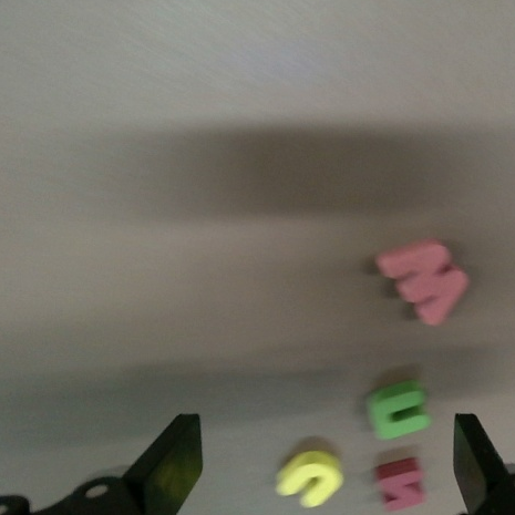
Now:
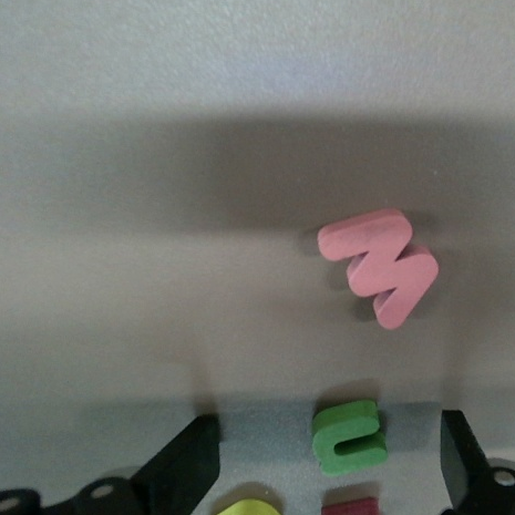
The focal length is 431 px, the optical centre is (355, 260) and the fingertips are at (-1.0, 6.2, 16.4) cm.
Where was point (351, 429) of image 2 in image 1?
[399, 403]
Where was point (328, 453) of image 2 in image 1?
[382, 420]
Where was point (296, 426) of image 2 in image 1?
[355, 398]
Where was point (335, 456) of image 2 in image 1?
[386, 423]
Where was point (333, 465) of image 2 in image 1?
[386, 429]
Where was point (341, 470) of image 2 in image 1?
[392, 433]
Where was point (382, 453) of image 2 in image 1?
[424, 419]
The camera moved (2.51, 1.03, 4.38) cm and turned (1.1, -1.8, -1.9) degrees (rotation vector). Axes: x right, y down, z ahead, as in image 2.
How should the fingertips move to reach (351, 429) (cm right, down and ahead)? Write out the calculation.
Match in image 1: (399, 403)
Lens distortion: small
Corrected for the turn = (399, 403) rotated by (-1.1, 1.8, 1.9) degrees = (408, 414)
Parallax in x = 408 - 351 = 57 px
Pixels from centre = 408 - 355 = 53 px
Depth = (focal length × move right - pixels from centre × move ahead) / parallax = (431 × 2.51 - 53 × 4.38) / 57 = (1081.81 - 232.14) / 57 = 849.67 / 57 = 14.9 cm
Right of the camera = (x - centre x) × depth / focal length = (351 - 355) × 14.9 / 431 = -0.1 cm
Down from the camera = (y - centre y) × depth / focal length = (429 - 260) × 14.9 / 431 = 5.8 cm
Offset = (right, down, depth) - fingertips = (-0.1, 5.8, 14.9) - (-1.0, 6.2, 16.4) = (0.9, -0.4, -1.5) cm
If I closed now, would that point be between the fingertips? yes
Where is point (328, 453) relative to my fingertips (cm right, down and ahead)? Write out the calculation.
Match in image 1: (382, 420)
Lens distortion: small
Corrected for the turn = (382, 420) rotated by (-1.1, 1.8, 1.9) degrees = (390, 431)
Parallax in x = 390 - 328 = 62 px
Pixels from centre = 390 - 355 = 35 px
Depth = (focal length × move right - pixels from centre × move ahead) / parallax = (431 × 2.51 - 35 × 4.38) / 62 = (1081.81 - 153.3) / 62 = 928.51 / 62 = 15.0 cm
Right of the camera = (x - centre x) × depth / focal length = (328 - 355) × 15.0 / 431 = -0.9 cm
Down from the camera = (y - centre y) × depth / focal length = (453 - 260) × 15.0 / 431 = 6.7 cm
Offset = (right, down, depth) - fingertips = (-0.9, 6.7, 15.0) - (-1.0, 6.2, 16.4) = (0.1, 0.5, -1.4) cm
If I closed now, would that point be between the fingertips? yes
